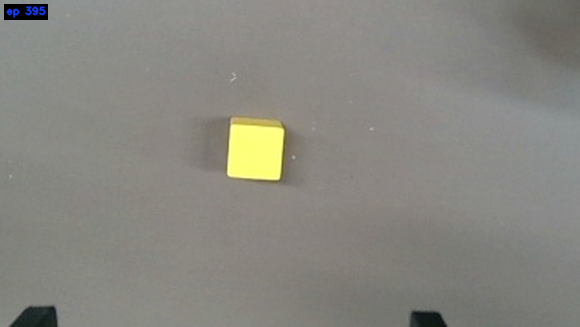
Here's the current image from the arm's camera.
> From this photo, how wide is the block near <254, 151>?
Best guess: 54 millimeters.
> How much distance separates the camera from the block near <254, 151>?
Approximately 550 millimeters.
